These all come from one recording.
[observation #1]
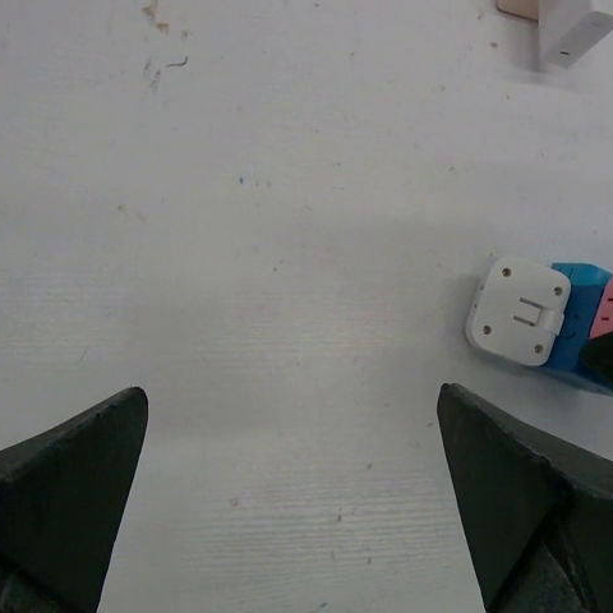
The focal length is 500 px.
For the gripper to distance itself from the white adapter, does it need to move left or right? left
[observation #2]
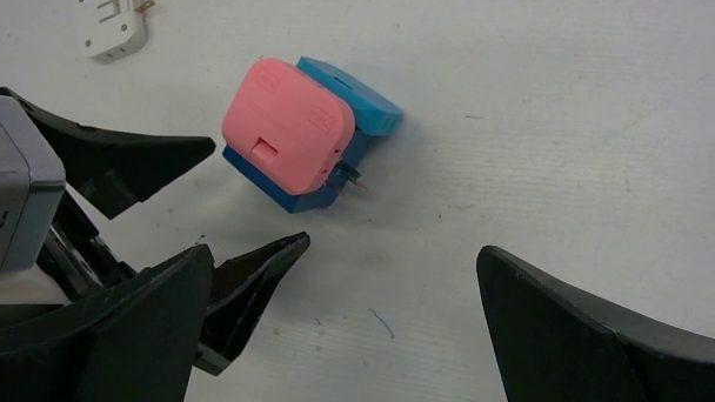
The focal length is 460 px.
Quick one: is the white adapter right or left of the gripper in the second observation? left
